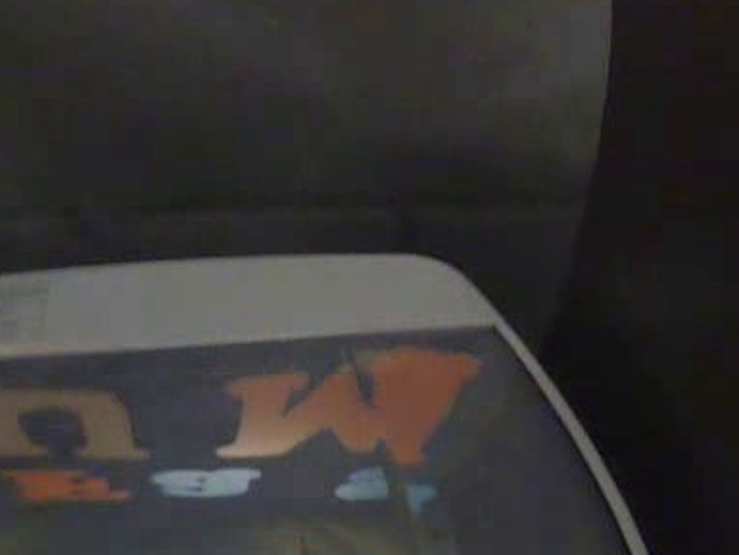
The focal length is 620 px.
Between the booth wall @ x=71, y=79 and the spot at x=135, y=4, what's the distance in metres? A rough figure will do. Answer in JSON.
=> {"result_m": 0.10}
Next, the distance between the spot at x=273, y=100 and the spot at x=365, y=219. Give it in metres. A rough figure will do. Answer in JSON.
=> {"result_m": 0.17}
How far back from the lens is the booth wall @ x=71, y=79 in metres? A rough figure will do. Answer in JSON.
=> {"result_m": 0.49}
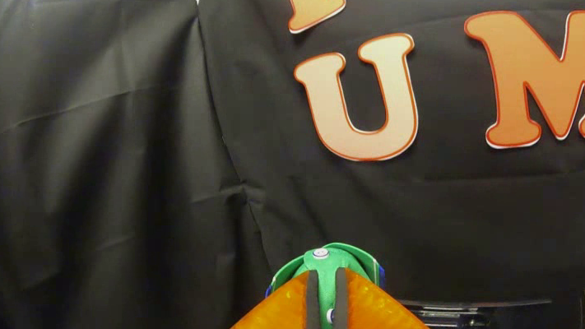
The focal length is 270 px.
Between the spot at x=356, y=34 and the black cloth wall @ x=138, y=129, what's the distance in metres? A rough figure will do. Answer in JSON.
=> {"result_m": 0.61}
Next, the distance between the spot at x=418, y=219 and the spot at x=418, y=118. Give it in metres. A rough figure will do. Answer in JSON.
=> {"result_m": 0.28}
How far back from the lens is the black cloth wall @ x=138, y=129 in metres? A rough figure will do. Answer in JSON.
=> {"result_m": 0.61}
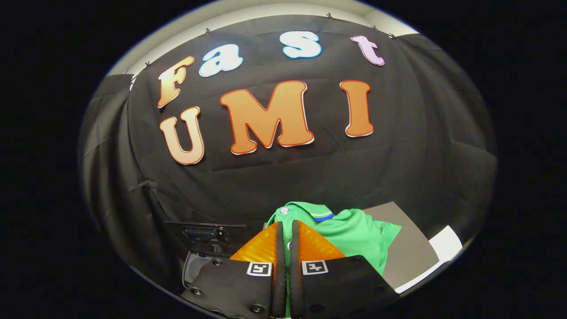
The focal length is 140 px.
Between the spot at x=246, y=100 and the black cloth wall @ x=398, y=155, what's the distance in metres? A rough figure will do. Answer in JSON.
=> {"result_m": 0.83}
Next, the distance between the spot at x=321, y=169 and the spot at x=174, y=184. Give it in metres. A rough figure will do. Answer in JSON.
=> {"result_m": 0.91}
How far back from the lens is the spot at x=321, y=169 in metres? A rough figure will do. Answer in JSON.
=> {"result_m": 0.65}
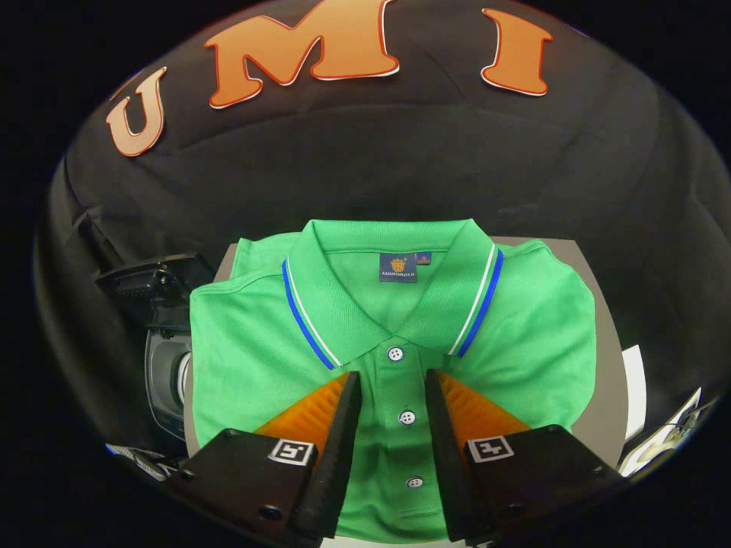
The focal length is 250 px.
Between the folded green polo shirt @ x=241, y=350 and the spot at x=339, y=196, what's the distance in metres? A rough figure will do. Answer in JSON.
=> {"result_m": 0.51}
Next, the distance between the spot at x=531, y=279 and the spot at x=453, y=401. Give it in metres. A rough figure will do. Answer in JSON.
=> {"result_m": 0.11}
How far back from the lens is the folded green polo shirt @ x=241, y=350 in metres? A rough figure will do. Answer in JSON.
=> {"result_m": 0.15}
